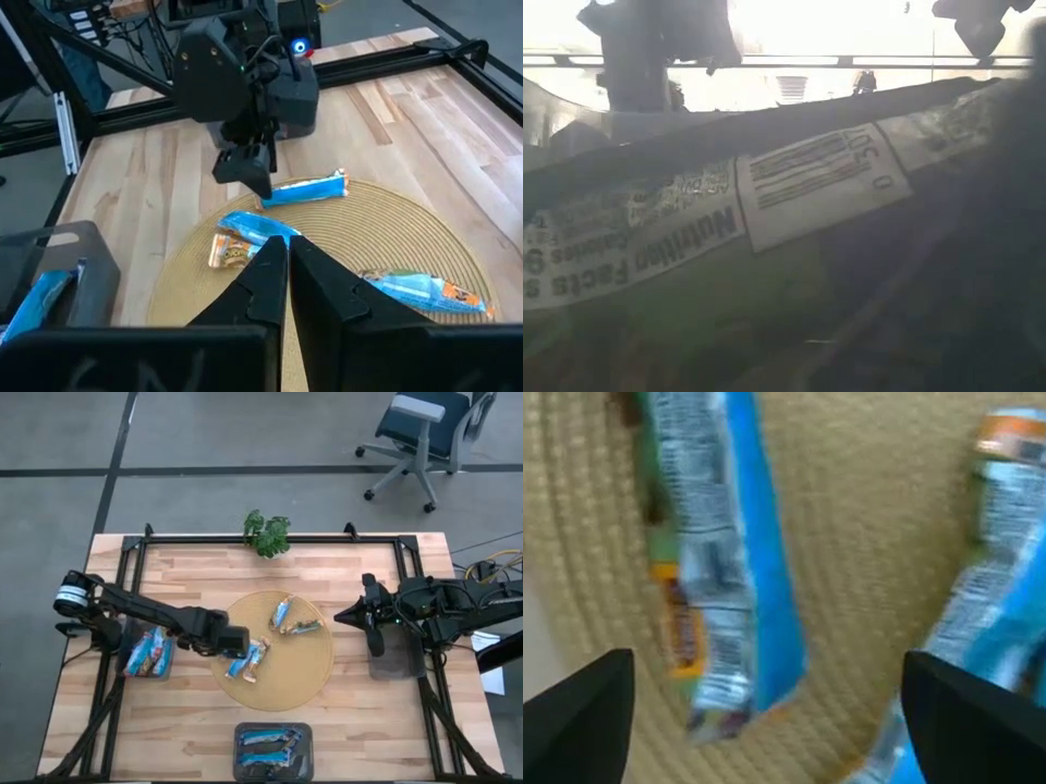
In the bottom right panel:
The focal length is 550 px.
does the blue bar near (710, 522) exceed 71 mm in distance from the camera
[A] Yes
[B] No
A
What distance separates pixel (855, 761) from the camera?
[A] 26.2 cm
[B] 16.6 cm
B
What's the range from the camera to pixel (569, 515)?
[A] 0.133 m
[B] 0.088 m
A
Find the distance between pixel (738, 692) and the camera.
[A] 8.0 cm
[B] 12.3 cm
B
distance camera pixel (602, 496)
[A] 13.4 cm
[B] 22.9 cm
A
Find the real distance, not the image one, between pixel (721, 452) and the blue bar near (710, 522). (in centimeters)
1.4 cm.
